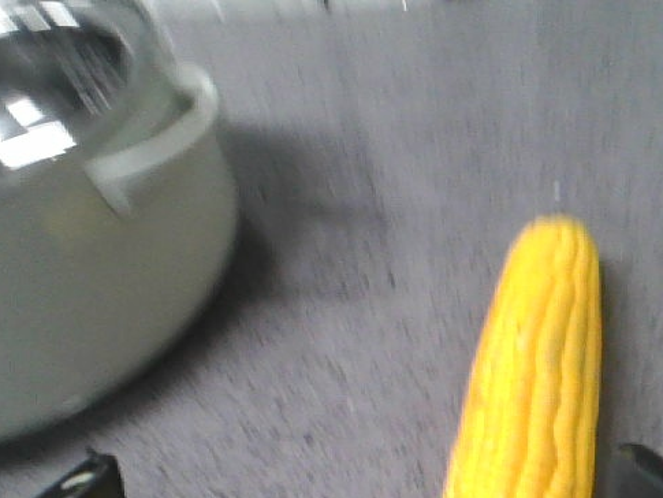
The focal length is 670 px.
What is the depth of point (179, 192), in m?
0.30
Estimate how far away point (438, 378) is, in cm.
30.6
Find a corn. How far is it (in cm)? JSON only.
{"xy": [517, 493], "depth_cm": 21.7}
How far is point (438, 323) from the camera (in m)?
0.33
